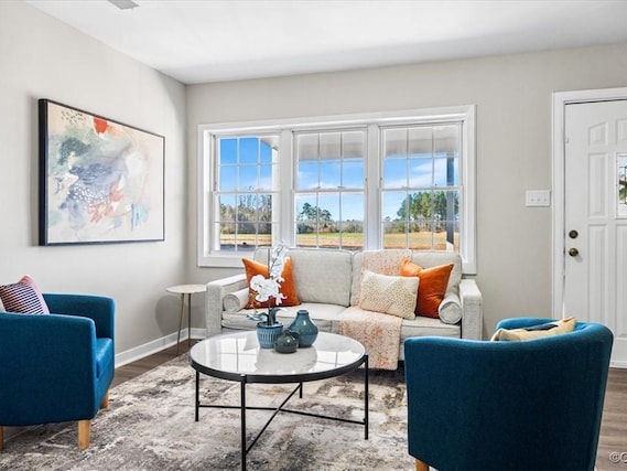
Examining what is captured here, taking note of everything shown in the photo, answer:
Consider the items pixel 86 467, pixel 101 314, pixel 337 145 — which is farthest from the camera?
pixel 337 145

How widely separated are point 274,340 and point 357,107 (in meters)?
2.49

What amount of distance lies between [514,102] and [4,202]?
3.75m

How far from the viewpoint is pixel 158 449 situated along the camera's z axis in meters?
2.25

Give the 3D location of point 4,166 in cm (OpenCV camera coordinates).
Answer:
(-185, -42, 280)

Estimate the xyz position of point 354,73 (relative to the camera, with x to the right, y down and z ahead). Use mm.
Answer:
(372, -1471, 4136)

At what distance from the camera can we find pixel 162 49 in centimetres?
369

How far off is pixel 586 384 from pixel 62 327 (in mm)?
2220

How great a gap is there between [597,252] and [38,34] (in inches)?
171

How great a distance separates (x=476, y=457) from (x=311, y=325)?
44.4 inches

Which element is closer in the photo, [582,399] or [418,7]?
[582,399]

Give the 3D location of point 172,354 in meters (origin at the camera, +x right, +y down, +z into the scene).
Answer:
(-1.22, 1.03, 4.00)

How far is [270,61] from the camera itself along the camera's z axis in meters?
3.95

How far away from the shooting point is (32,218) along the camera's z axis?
9.79ft

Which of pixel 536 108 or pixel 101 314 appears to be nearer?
pixel 101 314

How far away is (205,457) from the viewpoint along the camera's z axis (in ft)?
7.10

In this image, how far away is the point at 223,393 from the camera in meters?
3.01

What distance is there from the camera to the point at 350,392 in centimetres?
301

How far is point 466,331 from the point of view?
306 cm

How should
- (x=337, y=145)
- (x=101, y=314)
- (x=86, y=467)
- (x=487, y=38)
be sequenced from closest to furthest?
(x=86, y=467)
(x=101, y=314)
(x=487, y=38)
(x=337, y=145)

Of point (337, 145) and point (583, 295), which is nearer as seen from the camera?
point (583, 295)

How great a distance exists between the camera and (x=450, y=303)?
316 cm

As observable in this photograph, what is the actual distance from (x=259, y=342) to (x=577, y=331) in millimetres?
1535
